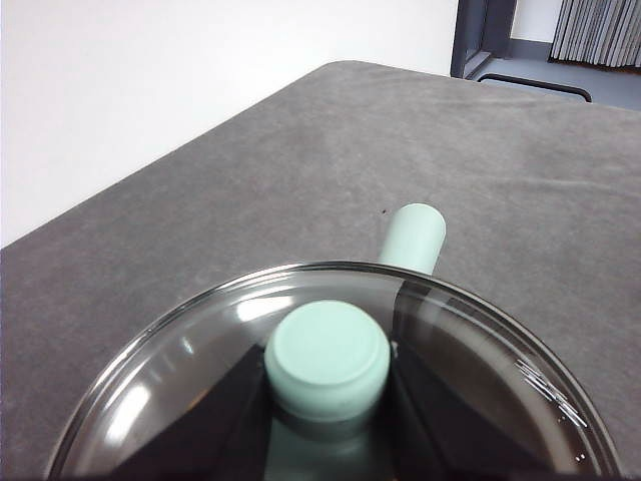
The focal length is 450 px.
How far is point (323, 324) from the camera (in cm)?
11.4
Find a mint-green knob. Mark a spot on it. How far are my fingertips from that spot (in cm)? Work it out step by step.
Where the fingertips would meet: pixel (331, 350), depth ≈ 12.3 cm
Mint-green knob: pixel (328, 350), depth ≈ 10.7 cm
Ahead = object depth − fingertip depth = 10.7 − 12.3 = -1.6 cm
Right of the fingertips ≈ -0.1 cm
Down from the fingertips ≈ -0.4 cm
Total distance = √(ahead² + right² + down²) = √((-1.6)² + (-0.1)² + (-0.4)²) = 1.7 cm
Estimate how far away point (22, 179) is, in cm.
43.0
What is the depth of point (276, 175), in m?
0.516
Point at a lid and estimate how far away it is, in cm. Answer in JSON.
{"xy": [488, 360], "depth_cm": 16.9}
